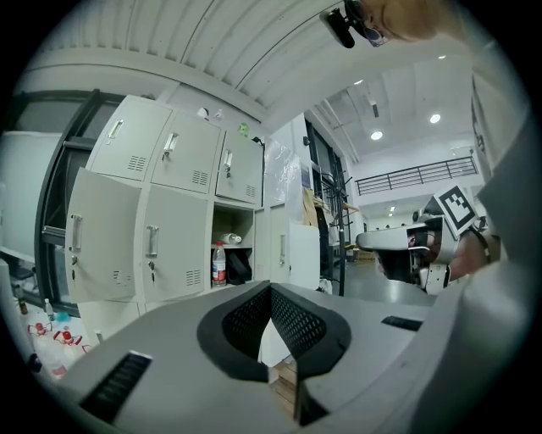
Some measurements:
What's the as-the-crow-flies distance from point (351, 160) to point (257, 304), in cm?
They're about 696.8 centimetres apart.
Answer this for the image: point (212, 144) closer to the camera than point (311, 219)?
yes
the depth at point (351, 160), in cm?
It's 521.2 centimetres away.
